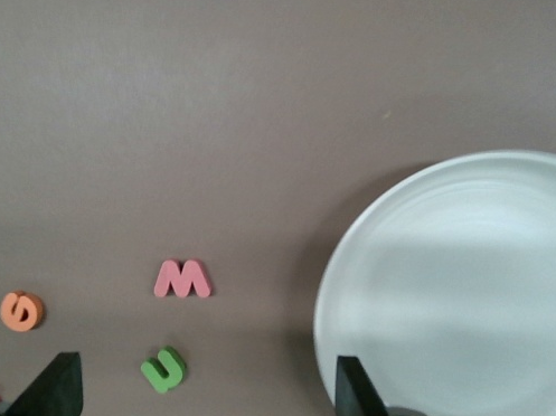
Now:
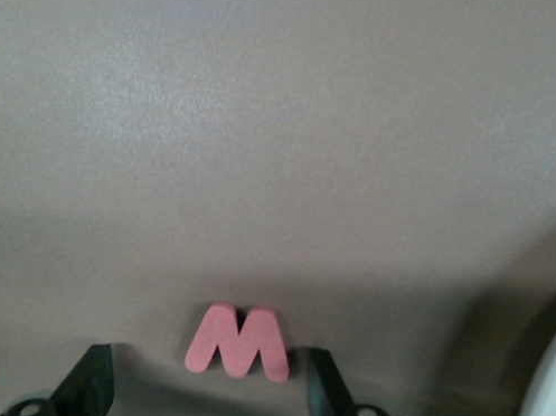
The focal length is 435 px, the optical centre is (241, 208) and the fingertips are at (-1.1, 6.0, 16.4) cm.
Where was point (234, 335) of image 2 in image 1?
[178, 275]
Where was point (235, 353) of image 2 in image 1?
[180, 285]
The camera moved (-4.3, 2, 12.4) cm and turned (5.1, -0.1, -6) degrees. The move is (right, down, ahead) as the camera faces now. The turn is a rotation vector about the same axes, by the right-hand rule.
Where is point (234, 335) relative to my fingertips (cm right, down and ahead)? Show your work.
In image 1: (178, 275)
Lens distortion: small
Corrected for the turn = (178, 275) rotated by (-5.1, 0.1, 6) degrees = (169, 308)
Disparity in x = 169 - 234 = -65 px
Pixels from centre = 169 - 241 = -72 px
Depth = (focal length * move right - pixels from centre * move ahead) / disparity = (435 * (-4.3) - (-72) * 12.4) / (-65) = (-1870.5 - (-892.8)) / (-65) = -977.7 / (-65) = 15.0 cm
Right of the camera = (x - centre x) * depth / focal length = (234 - 241) * 15.0 / 435 = -0.2 cm
Down from the camera = (y - centre y) * depth / focal length = (335 - 208) * 15.0 / 435 = 4.4 cm
From the fingertips = (right, down, depth) - fingertips = (-0.2, 4.4, 15.0) - (-1.1, 6.0, 16.4) = (0.9, -1.6, -1.4) cm
Is that point where the fingertips would close? maybe
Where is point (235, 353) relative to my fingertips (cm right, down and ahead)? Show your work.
In image 1: (180, 285)
Lens distortion: small
Corrected for the turn = (180, 285) rotated by (-5.1, 0.1, 6) degrees = (170, 319)
Disparity in x = 170 - 235 = -65 px
Pixels from centre = 170 - 241 = -71 px
Depth = (focal length * move right - pixels from centre * move ahead) / disparity = (435 * (-4.3) - (-71) * 12.4) / (-65) = (-1870.5 - (-880.4)) / (-65) = -990.1 / (-65) = 15.2 cm
Right of the camera = (x - centre x) * depth / focal length = (235 - 241) * 15.2 / 435 = -0.2 cm
Down from the camera = (y - centre y) * depth / focal length = (353 - 208) * 15.2 / 435 = 5.1 cm
From the fingertips = (right, down, depth) - fingertips = (-0.2, 5.1, 15.2) - (-1.1, 6.0, 16.4) = (0.9, -0.9, -1.2) cm
Is that point where the fingertips would close? yes
